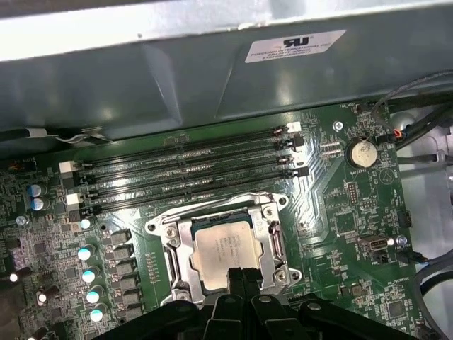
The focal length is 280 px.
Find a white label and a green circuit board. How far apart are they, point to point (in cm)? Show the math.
White label: pixel (316, 42), depth ≈ 9.1 cm
Green circuit board: pixel (342, 202), depth ≈ 20.9 cm
Gap in the image plane ≈ 8.6 cm
Depth gap = 20.9 − 9.1 = 11.8 cm
Straight-line distance = √(gap in the image plane² + depth gap²) = √(8.6² + 11.8²) = 14.6 cm
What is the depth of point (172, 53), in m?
0.08
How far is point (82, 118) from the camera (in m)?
0.14
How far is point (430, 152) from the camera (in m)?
0.23
